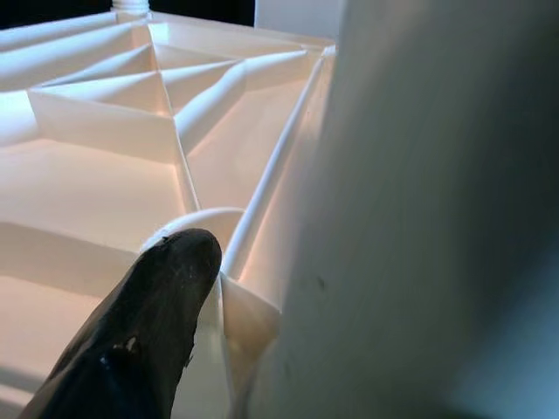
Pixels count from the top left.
### Is the spot at pixel (496,199) nearer than 0.17 m to the camera or not? Reply YES or NO.
YES

### What's the z-distance of the spot at pixel (537,160) from the camera?
Relative to the camera, the spot at pixel (537,160) sits at a depth of 0.073 m.

### Tell me if the spot at pixel (537,371) is beyond 0.05 m from the camera. Reply YES or NO.
YES

### How far does the spot at pixel (511,68) lie from the point of view of this shot?
The camera's distance to the spot at pixel (511,68) comes out to 0.077 m.

### Measure the straight-line distance from the spot at pixel (537,160) to the spot at pixel (544,84).
The spot at pixel (537,160) and the spot at pixel (544,84) sit about 0.016 m from each other.

### What's the distance from my viewpoint to the spot at pixel (544,84)?
The scene depth at the spot at pixel (544,84) is 0.073 m.

### If I'm looking through this camera, how far away is the spot at pixel (522,116)?
Measured from the camera, the spot at pixel (522,116) is 0.075 m away.

